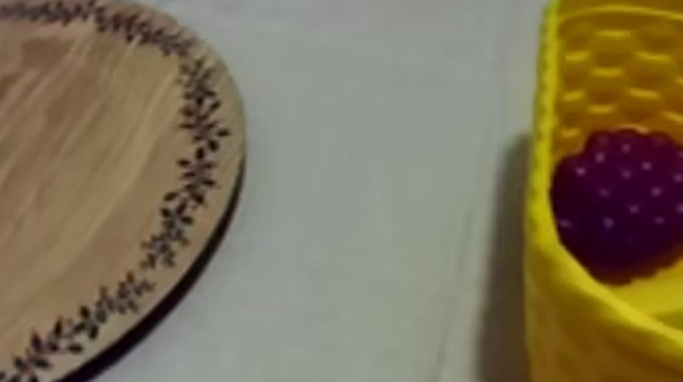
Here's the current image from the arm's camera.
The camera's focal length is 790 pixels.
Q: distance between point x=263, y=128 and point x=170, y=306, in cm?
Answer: approx. 12.2 cm
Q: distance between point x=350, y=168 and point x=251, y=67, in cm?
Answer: approx. 9.9 cm
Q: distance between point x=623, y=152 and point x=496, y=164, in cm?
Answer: approx. 7.6 cm
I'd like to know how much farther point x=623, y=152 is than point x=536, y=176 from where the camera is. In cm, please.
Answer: approx. 10.0 cm
